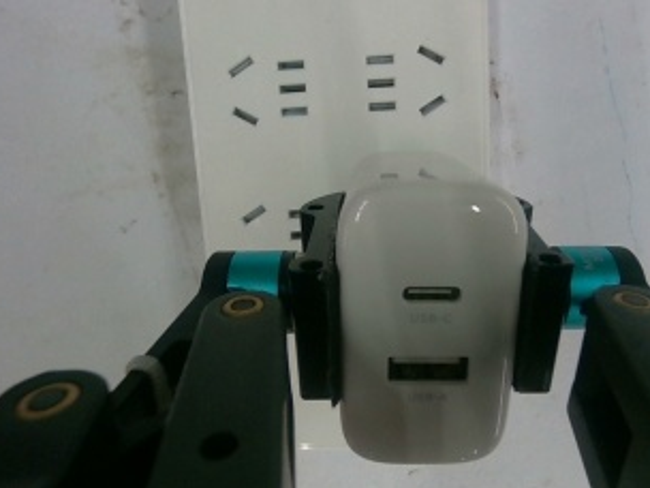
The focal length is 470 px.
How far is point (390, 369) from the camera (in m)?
0.091
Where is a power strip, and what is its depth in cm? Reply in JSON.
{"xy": [334, 80], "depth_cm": 13.1}
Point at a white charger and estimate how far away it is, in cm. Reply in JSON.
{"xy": [432, 232], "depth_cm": 8.4}
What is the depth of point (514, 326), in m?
0.089
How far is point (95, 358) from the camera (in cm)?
18.0
